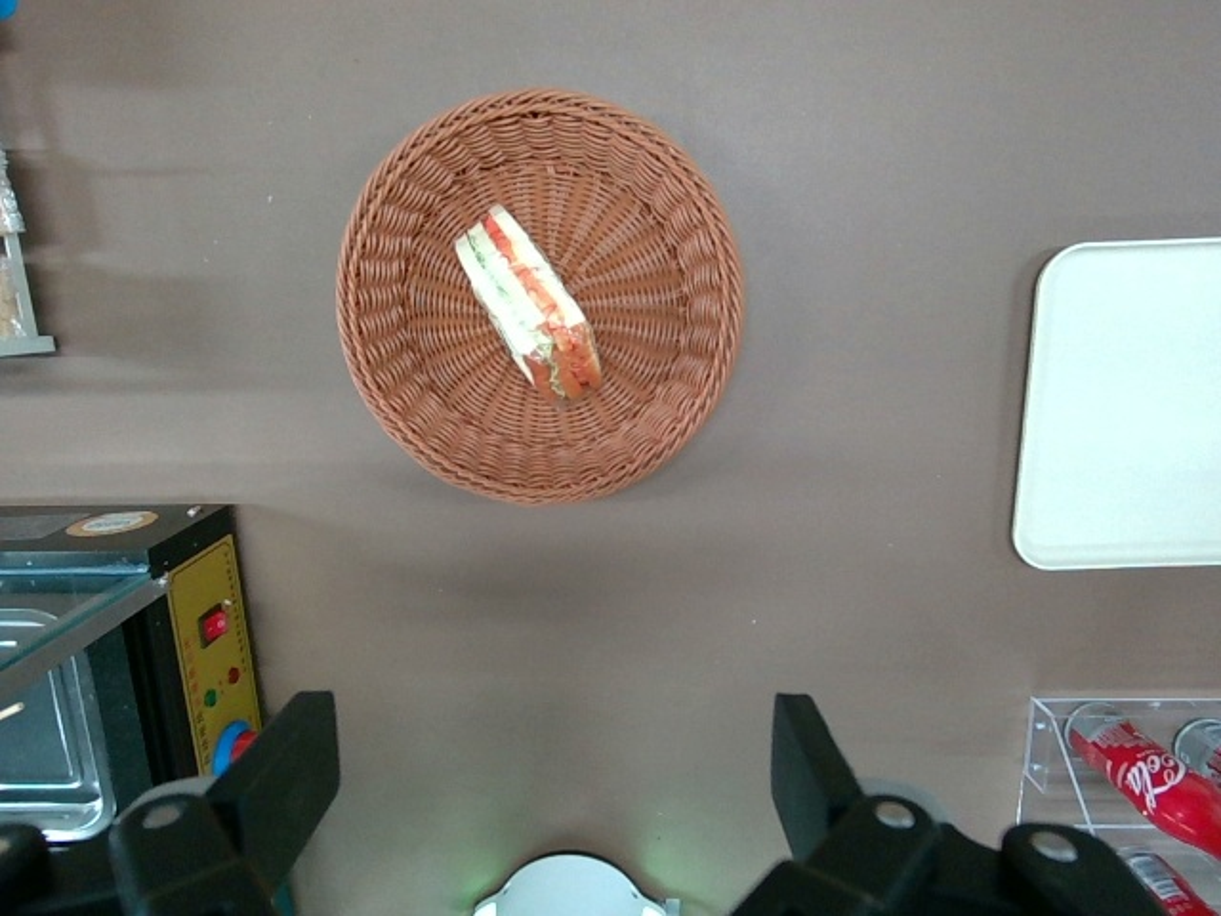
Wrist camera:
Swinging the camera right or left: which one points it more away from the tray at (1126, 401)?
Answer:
left
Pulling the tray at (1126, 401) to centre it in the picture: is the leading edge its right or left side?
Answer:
left
